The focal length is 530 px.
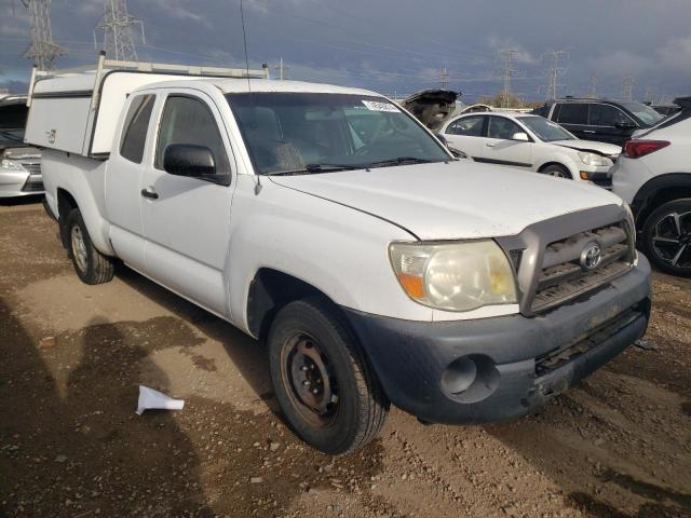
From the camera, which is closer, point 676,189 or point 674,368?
point 674,368

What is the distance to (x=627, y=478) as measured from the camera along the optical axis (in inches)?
101

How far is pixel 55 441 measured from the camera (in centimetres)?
291

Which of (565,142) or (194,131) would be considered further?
(565,142)

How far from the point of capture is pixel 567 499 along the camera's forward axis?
8.00 ft

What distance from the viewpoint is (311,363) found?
8.93ft

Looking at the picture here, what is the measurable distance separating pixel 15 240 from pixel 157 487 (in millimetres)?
6207

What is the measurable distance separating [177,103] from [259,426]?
2.25 meters

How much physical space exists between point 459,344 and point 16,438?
250cm

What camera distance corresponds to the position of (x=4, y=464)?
2.72 m

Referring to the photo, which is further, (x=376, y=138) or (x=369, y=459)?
(x=376, y=138)

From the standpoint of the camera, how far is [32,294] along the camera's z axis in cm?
519

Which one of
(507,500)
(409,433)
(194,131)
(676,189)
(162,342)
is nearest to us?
(507,500)

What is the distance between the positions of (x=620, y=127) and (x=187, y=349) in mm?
9787

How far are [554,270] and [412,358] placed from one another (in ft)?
2.69

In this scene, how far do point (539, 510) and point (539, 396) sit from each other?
0.55 m

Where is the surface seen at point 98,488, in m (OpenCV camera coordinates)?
(-1.19, 1.10, 2.56)

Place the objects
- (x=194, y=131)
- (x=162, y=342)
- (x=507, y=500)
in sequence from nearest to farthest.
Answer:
(x=507, y=500)
(x=194, y=131)
(x=162, y=342)

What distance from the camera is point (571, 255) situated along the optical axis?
2.45 metres

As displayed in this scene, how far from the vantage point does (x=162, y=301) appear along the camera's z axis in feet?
16.2

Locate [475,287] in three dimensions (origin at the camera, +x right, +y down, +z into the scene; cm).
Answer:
(53, 12, 219)

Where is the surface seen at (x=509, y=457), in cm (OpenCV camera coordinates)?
(84, 102, 273)

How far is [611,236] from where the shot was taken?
2723 mm
